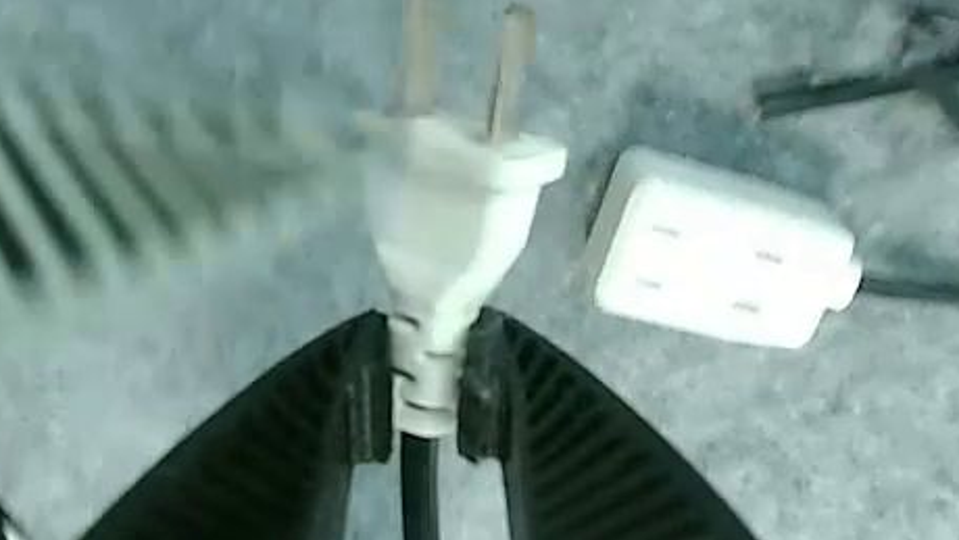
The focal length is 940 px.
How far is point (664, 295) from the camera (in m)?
0.190
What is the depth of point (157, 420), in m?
0.225
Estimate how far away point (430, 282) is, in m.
0.124
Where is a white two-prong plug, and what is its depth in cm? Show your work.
Position in the image: (457, 184)
Endpoints: (367, 207), (528, 230)
Span in the image = √((528 − 367)² + (230 − 207)²) = 163 px
Physical span ≈ 2.3 cm
Distance from the camera = focal length × physical span ÷ span in the image = 940 × 2.3 ÷ 163 = 13.3 cm
